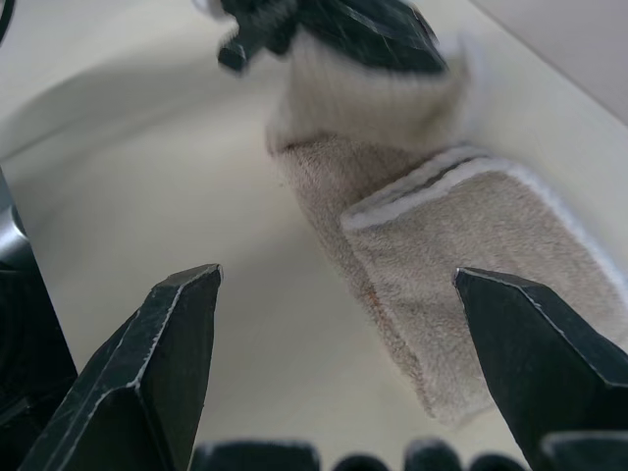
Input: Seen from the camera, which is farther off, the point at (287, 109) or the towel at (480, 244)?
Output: The point at (287, 109) sits farther back.
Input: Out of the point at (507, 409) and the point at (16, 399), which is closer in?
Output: The point at (507, 409) is nearer.
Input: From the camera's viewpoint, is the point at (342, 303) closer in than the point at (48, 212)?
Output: yes
